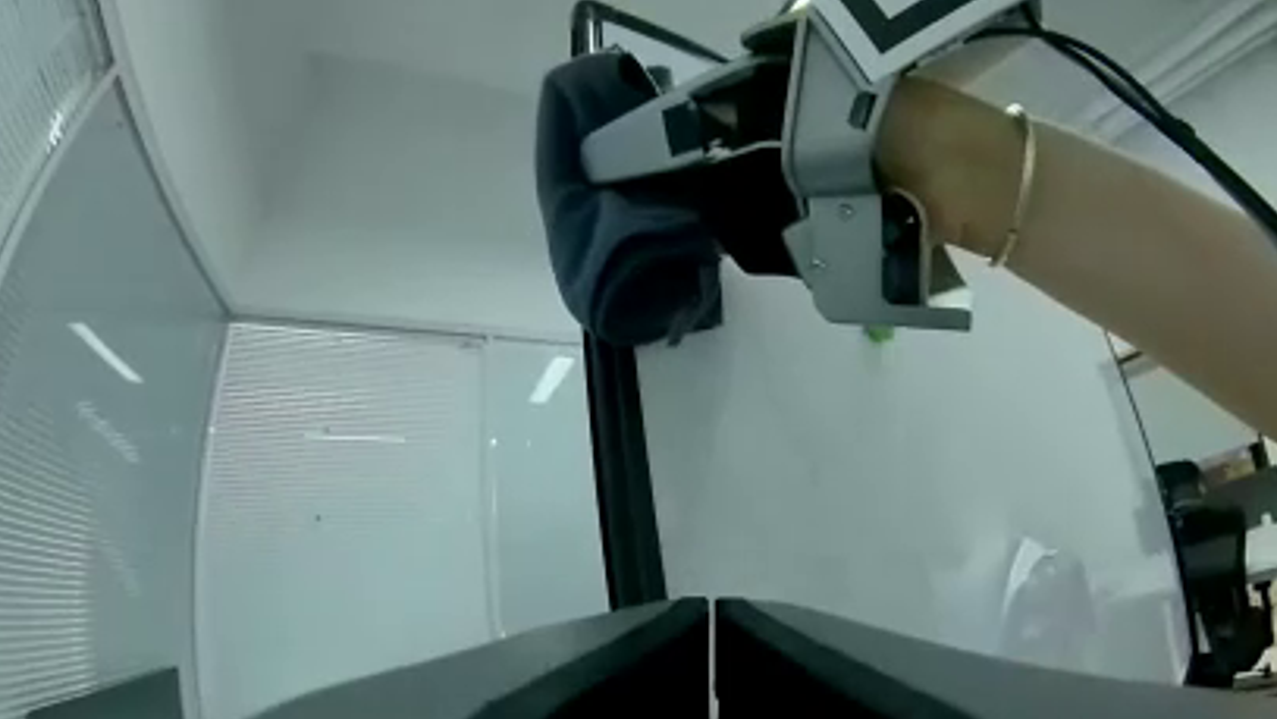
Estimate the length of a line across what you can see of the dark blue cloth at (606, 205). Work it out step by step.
True size ≈ 5.6 cm
Opposite edges: (546, 229), (666, 183)
Size in pixels = √((666 - 546)² + (229 - 183)²) = 129 px
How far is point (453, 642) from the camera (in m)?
1.530
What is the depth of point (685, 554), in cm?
18.3
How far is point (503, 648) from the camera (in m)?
0.080
